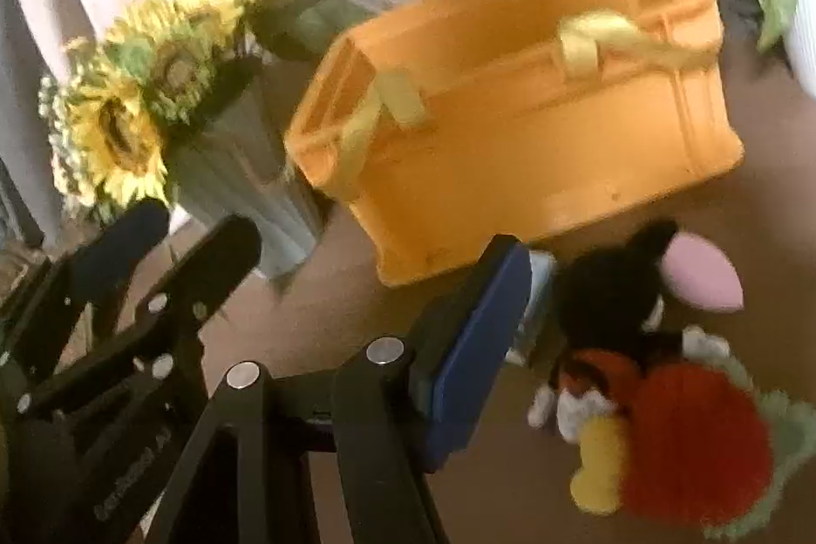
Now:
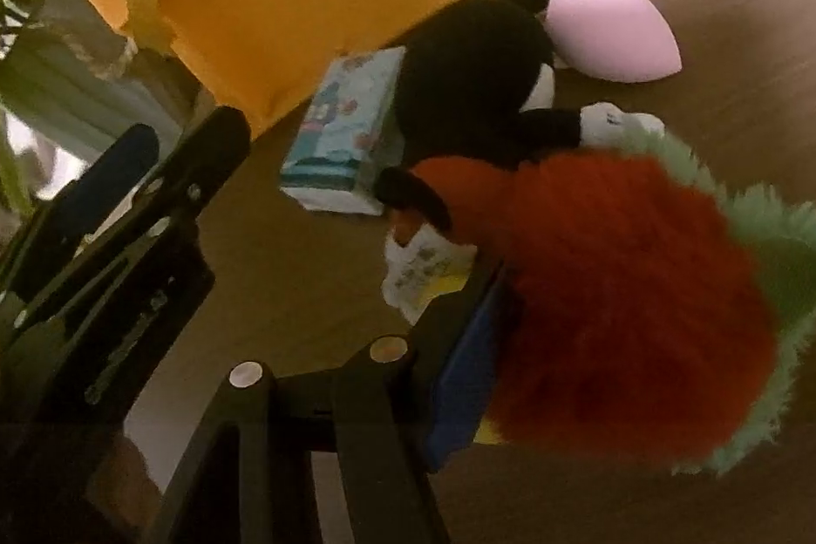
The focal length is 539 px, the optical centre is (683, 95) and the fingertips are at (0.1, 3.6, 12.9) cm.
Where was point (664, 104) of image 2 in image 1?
[732, 328]
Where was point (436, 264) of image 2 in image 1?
[596, 413]
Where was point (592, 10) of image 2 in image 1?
[691, 261]
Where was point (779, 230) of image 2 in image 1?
[784, 416]
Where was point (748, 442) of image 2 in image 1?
[752, 523]
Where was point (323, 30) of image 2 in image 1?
[478, 221]
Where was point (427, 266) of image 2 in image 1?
[591, 413]
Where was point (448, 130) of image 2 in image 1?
[592, 331]
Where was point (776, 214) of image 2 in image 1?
[784, 407]
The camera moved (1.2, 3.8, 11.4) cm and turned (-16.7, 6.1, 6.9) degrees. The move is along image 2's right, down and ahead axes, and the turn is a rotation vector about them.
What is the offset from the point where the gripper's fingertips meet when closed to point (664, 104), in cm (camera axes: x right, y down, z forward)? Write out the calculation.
Match in image 1: (732, 328)
Lens distortion: too large to triangulate
Depth ≈ 19.8 cm
Right of the camera = (x − centre x) × depth / focal length = (664 − 683) × 19.8 / 539 = -0.7 cm
Down from the camera = (y − centre y) × depth / focal length = (104 − 95) × 19.8 / 539 = 0.3 cm
From the fingertips = (right, down, depth) − fingertips = (-0.7, 0.3, 19.8) − (0.1, 3.6, 12.9) = (-0.8, -3.3, 6.9) cm
Between the fingers? no
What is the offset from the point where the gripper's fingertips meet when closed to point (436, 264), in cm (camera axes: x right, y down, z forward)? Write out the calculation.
Match in image 1: (596, 413)
Lens distortion: too large to triangulate
Depth ≈ 11.5 cm
Right of the camera ≈ -5.9 cm
Down from the camera ≈ 4.1 cm
From the fingertips = (right, down, depth) − fingertips = (-5.9, 4.1, 11.5) − (0.1, 3.6, 12.9) = (-6.0, 0.5, -1.4) cm
Between the fingers? no
